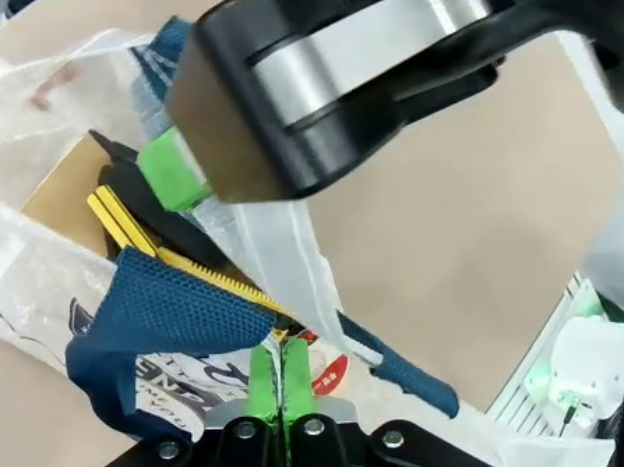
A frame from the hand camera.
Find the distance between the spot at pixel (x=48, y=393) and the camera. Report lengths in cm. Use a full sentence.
The spot at pixel (x=48, y=393) has a depth from the camera of 34.4 cm.
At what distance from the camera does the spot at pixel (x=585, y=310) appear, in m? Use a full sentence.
The camera is separated from the spot at pixel (x=585, y=310) by 0.754 m.
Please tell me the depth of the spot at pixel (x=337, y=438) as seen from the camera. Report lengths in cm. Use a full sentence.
Relative to the camera, the spot at pixel (x=337, y=438) sits at a depth of 10.2 cm.
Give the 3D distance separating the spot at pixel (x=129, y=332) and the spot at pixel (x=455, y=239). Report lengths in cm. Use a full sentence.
A straight line from the spot at pixel (x=129, y=332) to the spot at pixel (x=455, y=239) would be 41.5 cm long.
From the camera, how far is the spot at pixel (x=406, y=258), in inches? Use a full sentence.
In camera coordinates, the spot at pixel (x=406, y=258) has a depth of 18.9 in.
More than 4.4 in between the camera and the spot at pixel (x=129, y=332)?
Yes
